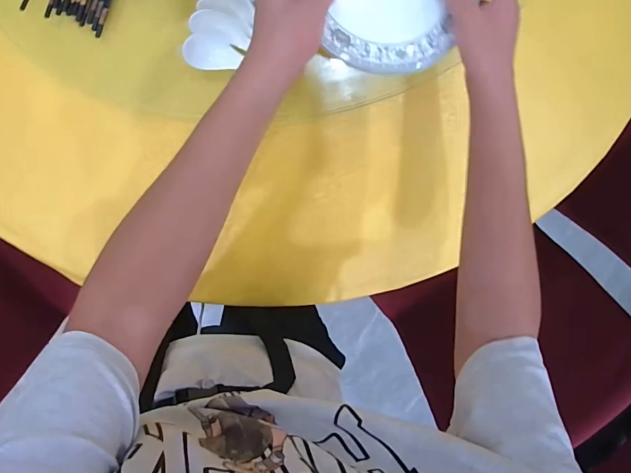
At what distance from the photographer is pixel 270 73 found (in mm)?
319

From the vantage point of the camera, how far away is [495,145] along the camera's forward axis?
0.360 meters

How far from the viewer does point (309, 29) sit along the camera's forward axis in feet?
1.061

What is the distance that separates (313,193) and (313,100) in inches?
4.90

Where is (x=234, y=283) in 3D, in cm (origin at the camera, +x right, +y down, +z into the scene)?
(-11.8, 7.1, 63.6)

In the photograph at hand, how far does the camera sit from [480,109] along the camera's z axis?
359mm

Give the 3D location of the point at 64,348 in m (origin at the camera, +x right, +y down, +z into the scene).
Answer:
(-0.168, 0.082, 0.256)

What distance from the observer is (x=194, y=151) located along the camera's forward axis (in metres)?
0.311

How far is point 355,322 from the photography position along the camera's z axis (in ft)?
5.379

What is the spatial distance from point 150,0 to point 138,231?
34.0 cm

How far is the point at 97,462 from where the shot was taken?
203 mm

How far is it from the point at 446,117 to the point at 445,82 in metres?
0.047

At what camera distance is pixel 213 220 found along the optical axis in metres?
0.334

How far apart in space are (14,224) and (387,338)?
144.9cm

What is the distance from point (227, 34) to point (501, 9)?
0.996ft

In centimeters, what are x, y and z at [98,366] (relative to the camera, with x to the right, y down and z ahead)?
(-13.7, 8.9, 25.0)

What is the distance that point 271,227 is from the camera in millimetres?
601
